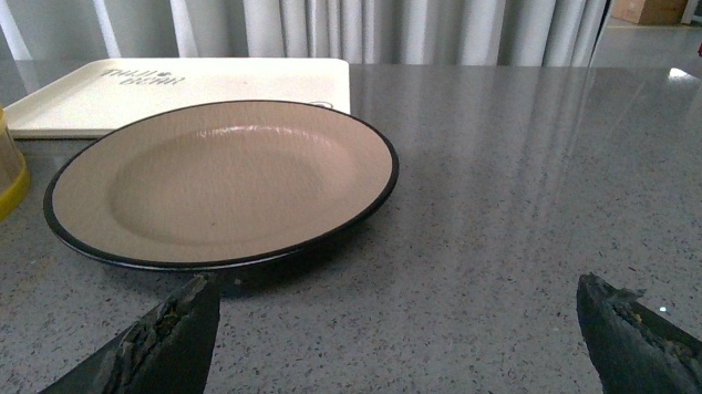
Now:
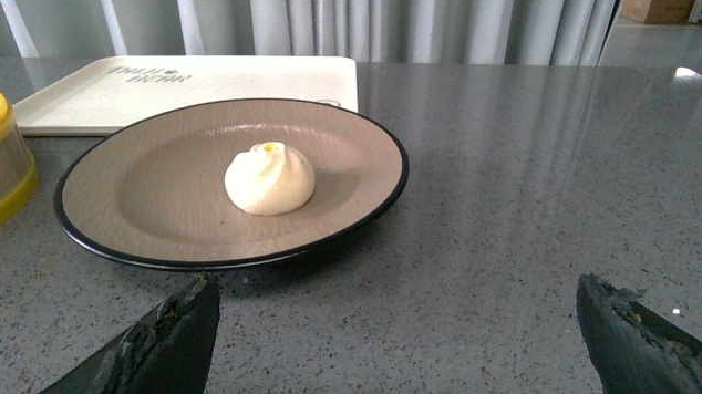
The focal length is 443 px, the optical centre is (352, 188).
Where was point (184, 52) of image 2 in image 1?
[177, 54]
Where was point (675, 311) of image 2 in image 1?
[662, 309]
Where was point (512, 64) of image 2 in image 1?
[504, 65]
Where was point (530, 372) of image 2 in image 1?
[518, 370]
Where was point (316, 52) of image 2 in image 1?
[309, 54]
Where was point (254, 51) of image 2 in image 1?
[247, 53]
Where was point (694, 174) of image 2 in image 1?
[683, 173]
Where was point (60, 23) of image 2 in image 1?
[53, 26]
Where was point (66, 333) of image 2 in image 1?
[56, 335]
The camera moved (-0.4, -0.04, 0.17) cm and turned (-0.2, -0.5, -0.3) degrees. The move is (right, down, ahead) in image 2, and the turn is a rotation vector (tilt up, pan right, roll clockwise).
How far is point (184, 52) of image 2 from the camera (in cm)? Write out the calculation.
Same point in image 1: (177, 54)
Lens distortion: small
Corrected for the turn = (177, 54) rotated by (0.2, 0.5, 0.3) degrees = (182, 52)
Disparity in x = 182 - 184 = -2 px, too small to triangulate
Depth ≈ 73.8 cm
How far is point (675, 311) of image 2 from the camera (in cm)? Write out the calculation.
Same point in image 1: (662, 309)
Lens distortion: small
Corrected for the turn = (662, 309) rotated by (0.2, 0.5, 0.3) degrees = (667, 310)
Disparity in x = 667 - 675 = -8 px, too small to triangulate
Depth ≈ 24.9 cm
